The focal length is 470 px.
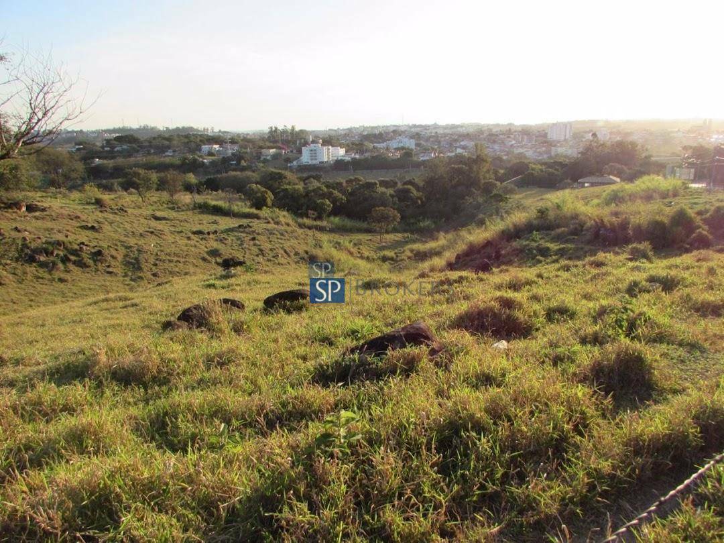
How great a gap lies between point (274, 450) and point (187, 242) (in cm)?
1671

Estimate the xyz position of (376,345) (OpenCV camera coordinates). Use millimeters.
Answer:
(118, 607, 3820)

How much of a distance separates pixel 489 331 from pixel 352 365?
1549 millimetres

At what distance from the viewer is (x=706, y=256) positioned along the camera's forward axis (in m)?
7.36

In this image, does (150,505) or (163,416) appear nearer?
(150,505)

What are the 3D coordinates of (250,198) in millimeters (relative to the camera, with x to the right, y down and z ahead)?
(-6702, -4368, 28000)

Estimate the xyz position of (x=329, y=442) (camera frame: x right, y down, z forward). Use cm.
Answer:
(-16, 82, 225)

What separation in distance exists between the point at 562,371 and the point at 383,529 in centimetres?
189

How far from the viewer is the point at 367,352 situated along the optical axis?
12.2 feet

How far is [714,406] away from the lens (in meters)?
2.41

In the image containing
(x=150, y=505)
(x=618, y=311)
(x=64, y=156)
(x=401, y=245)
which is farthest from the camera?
(x=64, y=156)

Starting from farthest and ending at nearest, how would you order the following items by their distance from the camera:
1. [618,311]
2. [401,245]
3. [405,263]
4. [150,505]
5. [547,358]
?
[401,245] > [405,263] > [618,311] > [547,358] > [150,505]

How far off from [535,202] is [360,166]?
123 feet

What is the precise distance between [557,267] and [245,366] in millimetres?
6041

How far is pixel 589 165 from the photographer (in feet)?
123

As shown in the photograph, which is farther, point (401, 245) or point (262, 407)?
point (401, 245)

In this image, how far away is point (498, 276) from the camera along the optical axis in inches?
314

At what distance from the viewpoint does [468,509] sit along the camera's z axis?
199 centimetres

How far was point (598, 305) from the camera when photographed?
15.6ft

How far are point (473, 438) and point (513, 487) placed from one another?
0.30 metres

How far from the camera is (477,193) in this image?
31.8m

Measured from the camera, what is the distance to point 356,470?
2.12m

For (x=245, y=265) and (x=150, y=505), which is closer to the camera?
(x=150, y=505)
